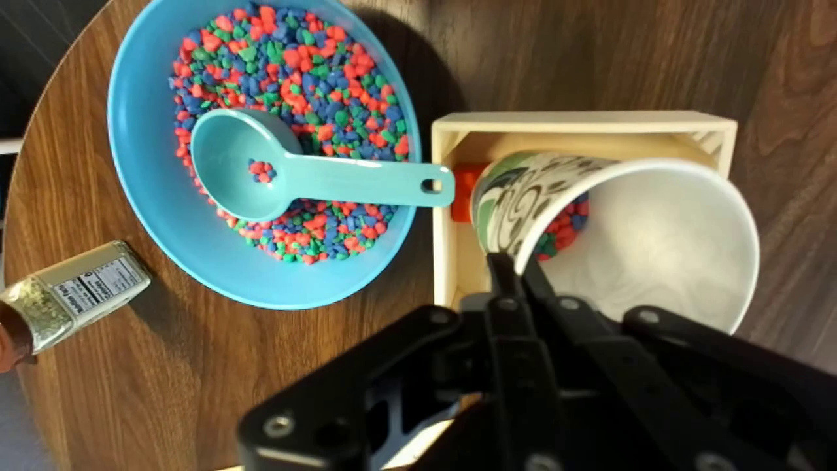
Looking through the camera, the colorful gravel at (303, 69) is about 24.6 cm away.
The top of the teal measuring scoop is 7.6 cm above the table.
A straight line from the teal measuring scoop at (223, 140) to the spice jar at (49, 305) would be 16.0 cm long.
